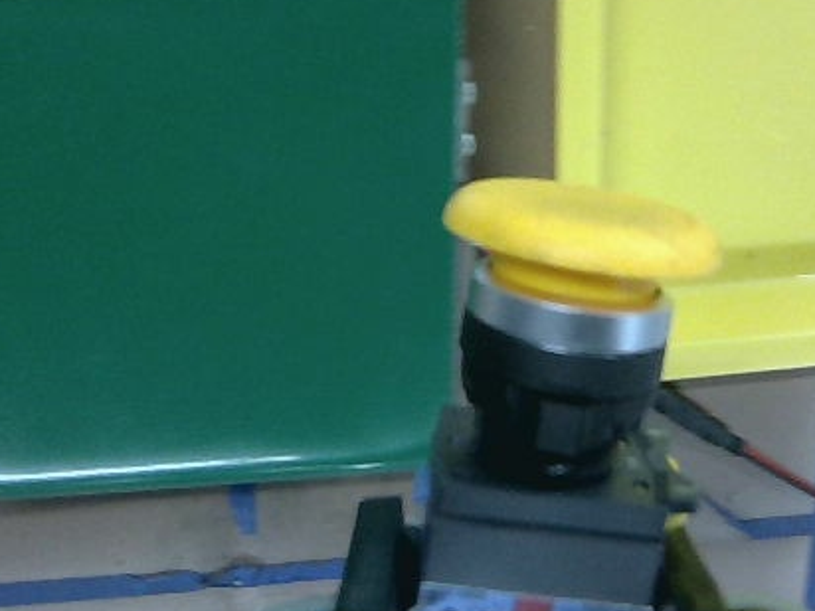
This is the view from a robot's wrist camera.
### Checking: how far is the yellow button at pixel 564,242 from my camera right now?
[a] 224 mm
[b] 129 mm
[b] 129 mm

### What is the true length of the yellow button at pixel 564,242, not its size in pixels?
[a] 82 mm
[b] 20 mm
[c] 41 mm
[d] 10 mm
[c] 41 mm

